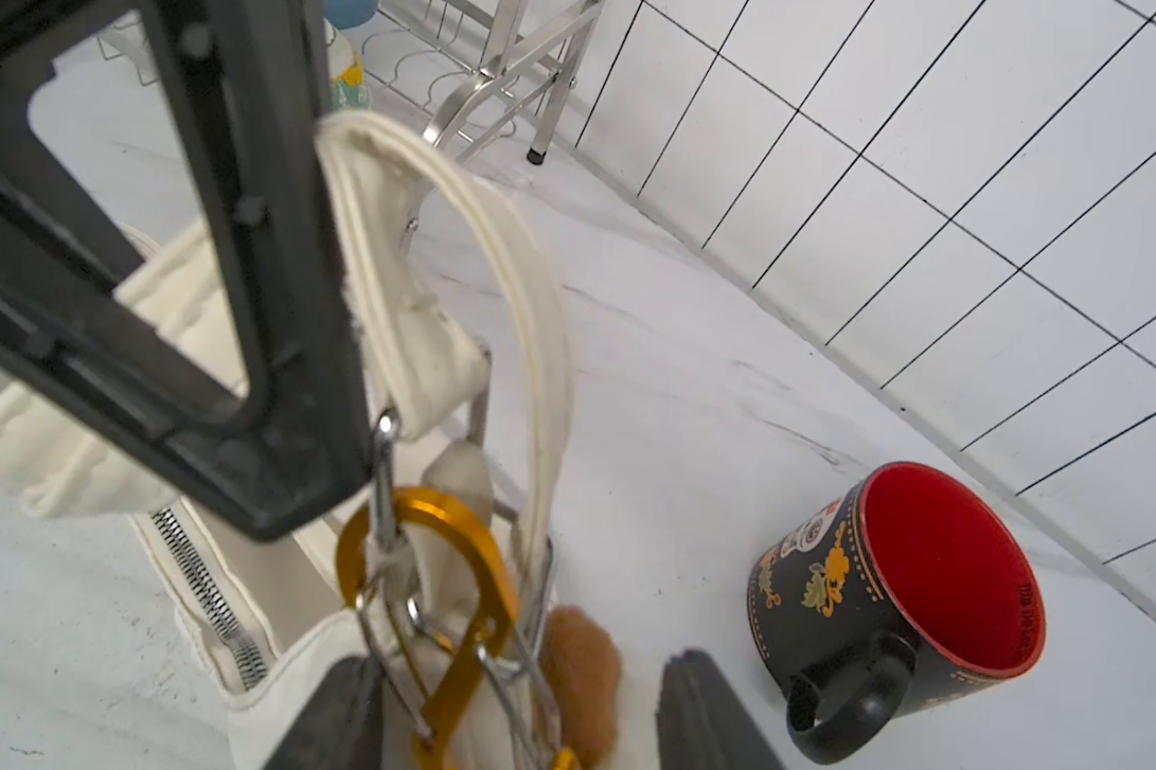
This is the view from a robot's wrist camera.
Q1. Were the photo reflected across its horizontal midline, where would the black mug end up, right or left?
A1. right

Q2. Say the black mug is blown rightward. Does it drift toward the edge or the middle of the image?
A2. the edge

